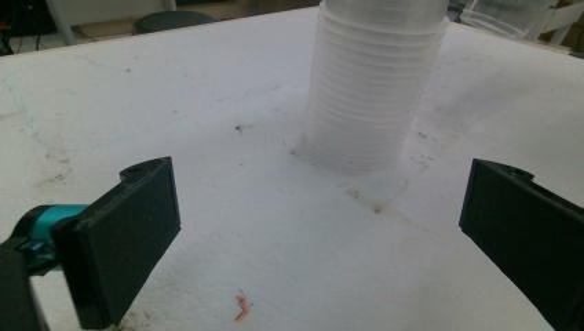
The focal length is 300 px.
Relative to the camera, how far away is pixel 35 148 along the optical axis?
0.20m

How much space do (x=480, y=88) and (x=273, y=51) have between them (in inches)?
9.37

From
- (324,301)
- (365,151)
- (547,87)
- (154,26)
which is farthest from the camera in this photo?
(154,26)

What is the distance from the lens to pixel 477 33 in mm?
501

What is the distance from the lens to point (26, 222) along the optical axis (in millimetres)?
73

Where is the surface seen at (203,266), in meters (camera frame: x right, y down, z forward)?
(-0.042, 0.048, 0.141)

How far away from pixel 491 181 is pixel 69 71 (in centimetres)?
35.5

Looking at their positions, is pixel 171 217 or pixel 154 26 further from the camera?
pixel 154 26

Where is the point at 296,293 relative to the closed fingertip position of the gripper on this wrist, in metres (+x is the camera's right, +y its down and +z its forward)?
(-0.008, 0.050, 0.021)

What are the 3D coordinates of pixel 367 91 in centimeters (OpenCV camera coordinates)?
(4.2, -4.1, 16.6)

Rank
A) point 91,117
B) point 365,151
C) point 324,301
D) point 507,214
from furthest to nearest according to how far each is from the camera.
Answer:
point 91,117
point 365,151
point 324,301
point 507,214

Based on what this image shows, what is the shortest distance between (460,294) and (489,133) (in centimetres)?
17.0

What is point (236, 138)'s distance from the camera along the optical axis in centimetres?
22.2

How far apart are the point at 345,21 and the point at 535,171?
0.18 m

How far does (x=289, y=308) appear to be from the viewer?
0.13 metres

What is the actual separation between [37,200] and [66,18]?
1.69 metres

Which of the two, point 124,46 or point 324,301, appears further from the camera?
point 124,46

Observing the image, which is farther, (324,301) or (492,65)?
(492,65)

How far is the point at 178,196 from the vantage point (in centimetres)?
17.5

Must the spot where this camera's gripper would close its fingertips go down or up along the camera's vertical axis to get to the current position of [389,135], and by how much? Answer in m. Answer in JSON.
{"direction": "up", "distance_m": 0.026}

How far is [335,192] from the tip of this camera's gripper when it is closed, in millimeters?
75

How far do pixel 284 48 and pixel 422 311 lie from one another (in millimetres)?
331

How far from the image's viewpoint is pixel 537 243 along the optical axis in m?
0.07

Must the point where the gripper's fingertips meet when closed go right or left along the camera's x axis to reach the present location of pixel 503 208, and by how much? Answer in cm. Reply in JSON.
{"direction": "right", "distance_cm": 4.9}

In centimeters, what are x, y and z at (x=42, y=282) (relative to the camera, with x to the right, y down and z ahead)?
(-9.7, 4.5, 11.5)

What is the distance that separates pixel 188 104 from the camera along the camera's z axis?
0.839ft

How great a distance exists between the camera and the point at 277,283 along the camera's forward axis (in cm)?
13.7
